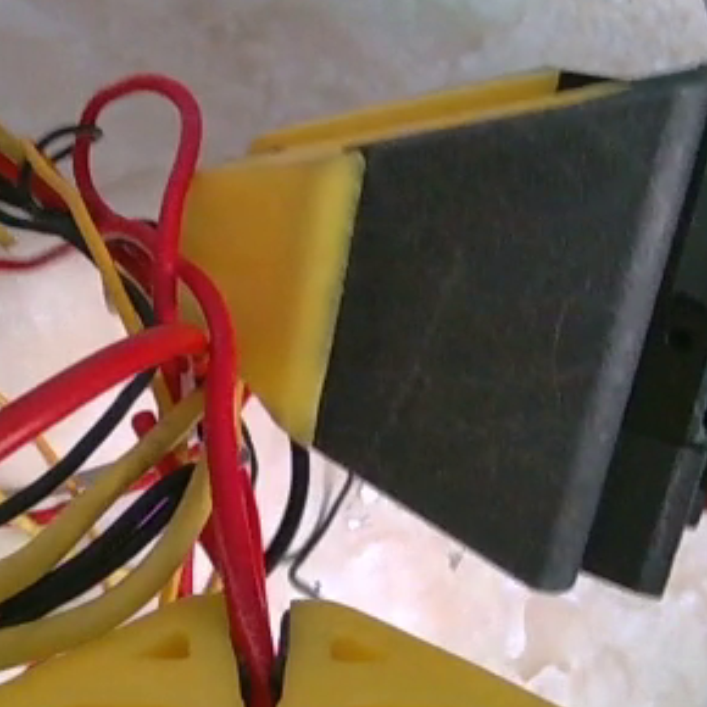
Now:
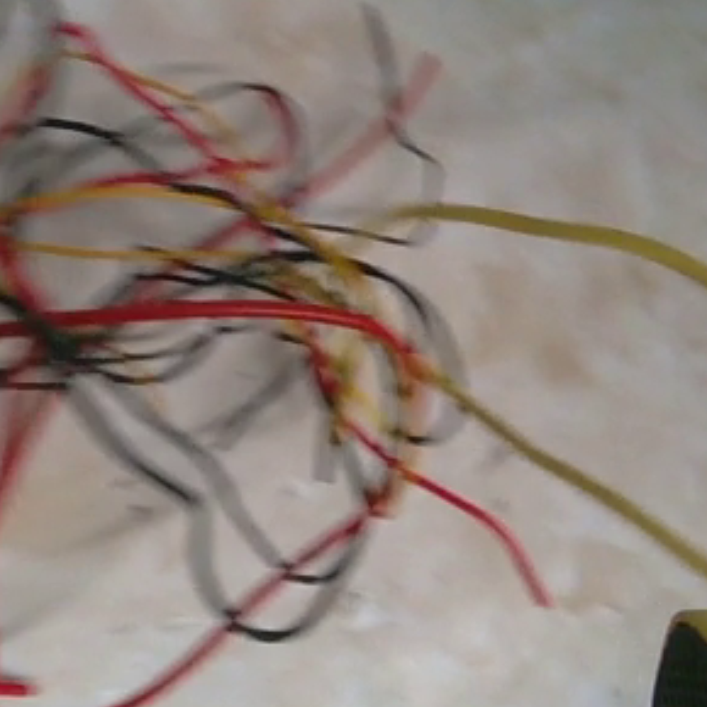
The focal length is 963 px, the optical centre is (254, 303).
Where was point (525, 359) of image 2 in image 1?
hidden
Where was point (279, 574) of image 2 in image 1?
hidden
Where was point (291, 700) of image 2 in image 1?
out of view
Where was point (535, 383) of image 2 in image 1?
hidden
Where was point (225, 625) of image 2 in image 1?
out of view
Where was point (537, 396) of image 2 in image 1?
hidden
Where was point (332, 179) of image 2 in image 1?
hidden
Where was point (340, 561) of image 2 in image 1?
hidden
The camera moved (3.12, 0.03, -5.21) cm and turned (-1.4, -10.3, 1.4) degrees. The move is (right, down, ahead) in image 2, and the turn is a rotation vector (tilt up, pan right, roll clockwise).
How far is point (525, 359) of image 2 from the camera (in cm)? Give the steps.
Same point in image 1: hidden, so can't triangulate
Depth ~ 35.6 cm
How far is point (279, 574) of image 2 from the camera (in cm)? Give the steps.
Same point in image 1: hidden, so can't triangulate
Depth ~ 27.9 cm
